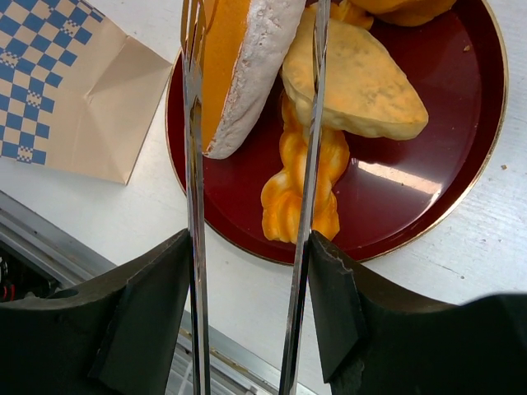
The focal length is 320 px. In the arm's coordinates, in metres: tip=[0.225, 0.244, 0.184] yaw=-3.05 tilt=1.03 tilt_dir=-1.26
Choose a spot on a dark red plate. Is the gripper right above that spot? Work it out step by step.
Dark red plate: pixel (461, 164)
Spot straight below the gripper: (317, 237)
Gap right in the image ≈ 0.123 m
Gap up in the image ≈ 0.060 m
Image right, in the arm's axes = (cos(yaw), sin(yaw)) = (cos(-3.05), sin(-3.05)) = (-0.996, -0.091)
Image up, in the arm's axes = (-sin(yaw), cos(yaw)) = (0.091, -0.996)
Move = gap right × image right + gap up × image up = 0.123 × (-0.996, -0.091) + 0.060 × (0.091, -0.996) = (-0.117, -0.071) m
New position = tip + move = (0.225, 0.244) + (-0.117, -0.071) = (0.108, 0.173) m
Distance to move = √((-0.117)² + (-0.071)²) = 0.137 m
Lined up (within 0.02 m)? 0.137 ≥ 0.02, so no
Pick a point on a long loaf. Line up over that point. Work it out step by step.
Long loaf: pixel (240, 74)
Spot straight below the gripper: (317, 237)
Gap right in the image ≈ -0.031 m
Gap up in the image ≈ 0.111 m
Image right, in the arm's axes = (cos(yaw), sin(yaw)) = (cos(-3.05), sin(-3.05)) = (-0.996, -0.091)
Image up, in the arm's axes = (-sin(yaw), cos(yaw)) = (0.091, -0.996)
Move = gap right × image right + gap up × image up = -0.031 × (-0.996, -0.091) + 0.111 × (0.091, -0.996) = (0.041, -0.108) m
New position = tip + move = (0.225, 0.244) + (0.041, -0.108) = (0.266, 0.136) m
Distance to move = √(0.041² + (-0.108)²) = 0.116 m
Lined up to begin with (within 0.02 m)? 0.116 ≥ 0.02, so no
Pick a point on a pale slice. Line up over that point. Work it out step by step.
Pale slice: pixel (354, 82)
Spot straight below the gripper: (317, 237)
Gap right in the image ≈ 0.044 m
Gap up in the image ≈ 0.105 m
Image right, in the arm's axes = (cos(yaw), sin(yaw)) = (cos(-3.05), sin(-3.05)) = (-0.996, -0.091)
Image up, in the arm's axes = (-sin(yaw), cos(yaw)) = (0.091, -0.996)
Move = gap right × image right + gap up × image up = 0.044 × (-0.996, -0.091) + 0.105 × (0.091, -0.996) = (-0.034, -0.109) m
New position = tip + move = (0.225, 0.244) + (-0.034, -0.109) = (0.191, 0.135) m
Distance to move = √((-0.034)² + (-0.109)²) = 0.114 m
Lined up to begin with (within 0.02 m)? 0.114 ≥ 0.02, so no
